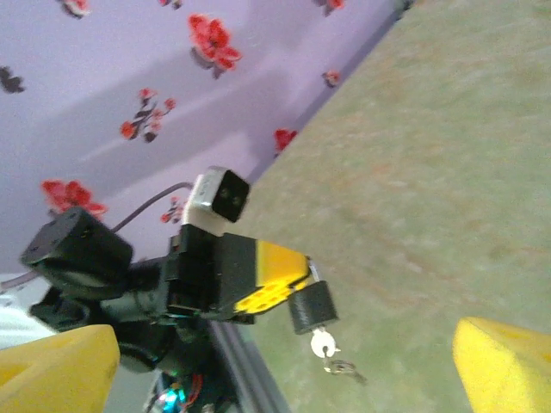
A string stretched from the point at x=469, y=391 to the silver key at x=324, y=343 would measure 142 mm.
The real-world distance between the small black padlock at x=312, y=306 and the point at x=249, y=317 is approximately 86 mm.
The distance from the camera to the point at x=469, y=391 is 87 mm.
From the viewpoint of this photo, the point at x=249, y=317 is 295 mm away.
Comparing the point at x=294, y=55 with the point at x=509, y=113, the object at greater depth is the point at x=294, y=55.
